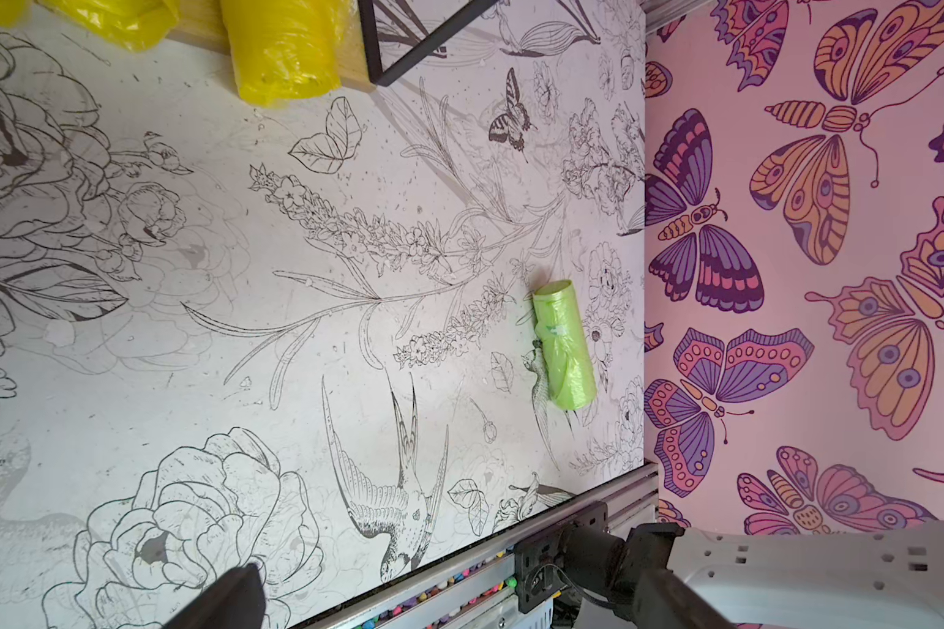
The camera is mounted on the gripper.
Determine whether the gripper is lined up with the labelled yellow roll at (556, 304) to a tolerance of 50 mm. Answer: no
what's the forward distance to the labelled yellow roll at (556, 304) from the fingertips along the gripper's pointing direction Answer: 352 mm
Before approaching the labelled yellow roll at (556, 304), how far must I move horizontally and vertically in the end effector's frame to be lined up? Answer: right by 109 mm, down by 60 mm
